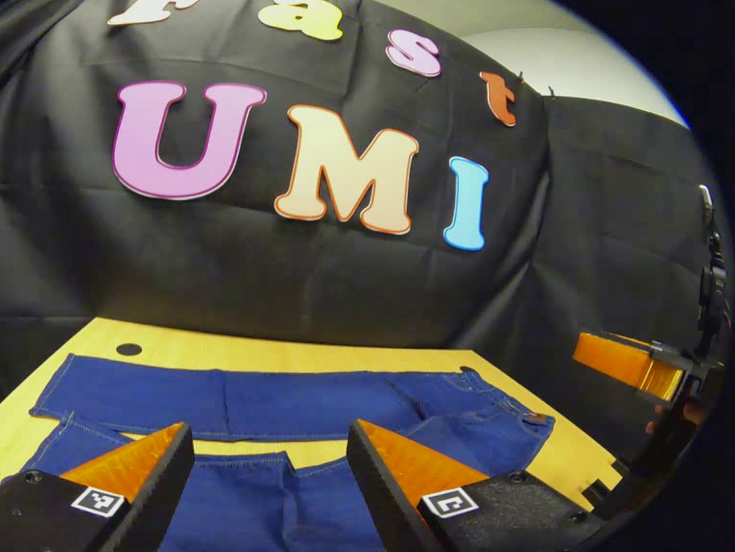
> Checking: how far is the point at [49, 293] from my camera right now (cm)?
37.8 cm
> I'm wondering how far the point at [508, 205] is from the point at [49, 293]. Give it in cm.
112.2 cm
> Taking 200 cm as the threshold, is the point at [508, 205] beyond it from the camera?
nope
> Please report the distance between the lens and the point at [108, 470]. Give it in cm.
5.7 cm
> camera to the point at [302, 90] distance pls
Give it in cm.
49.3 cm
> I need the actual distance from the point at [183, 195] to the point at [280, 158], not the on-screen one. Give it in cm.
19.3 cm
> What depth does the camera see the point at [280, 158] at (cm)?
50.8 cm
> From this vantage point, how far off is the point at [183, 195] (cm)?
45.6 cm
